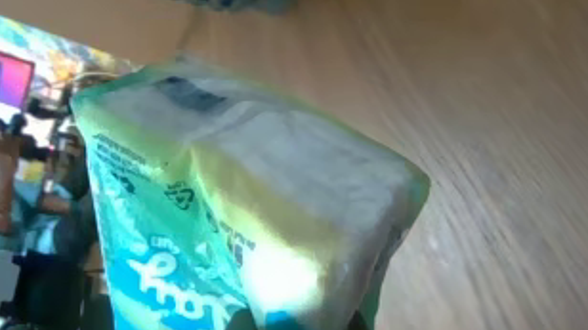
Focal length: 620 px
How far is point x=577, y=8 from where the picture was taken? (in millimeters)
Roughly 275 millimeters
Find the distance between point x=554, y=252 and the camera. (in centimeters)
Roughly 25.4 centimeters
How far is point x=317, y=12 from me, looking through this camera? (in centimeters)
Roughly 54.2 centimeters
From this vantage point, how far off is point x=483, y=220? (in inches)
Roughly 11.6 inches
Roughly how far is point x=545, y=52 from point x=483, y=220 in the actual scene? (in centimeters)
Roughly 8.4 centimeters
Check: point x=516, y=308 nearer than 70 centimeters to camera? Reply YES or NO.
YES
